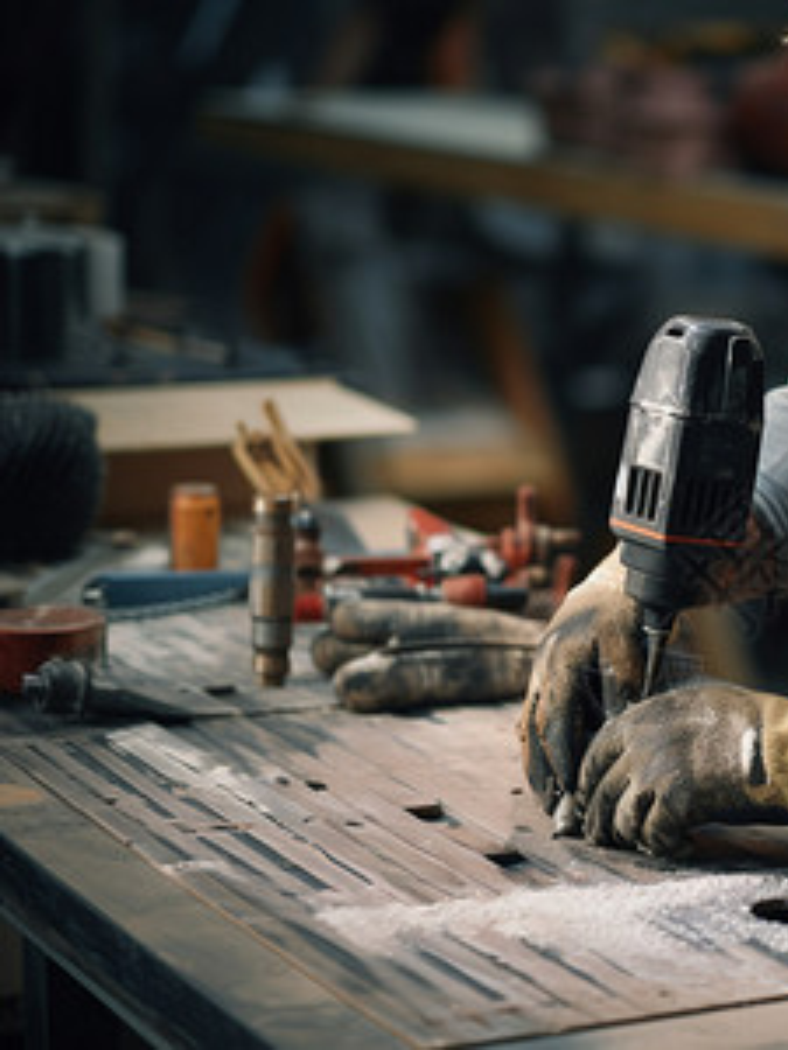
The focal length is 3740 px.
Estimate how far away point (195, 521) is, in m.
3.005
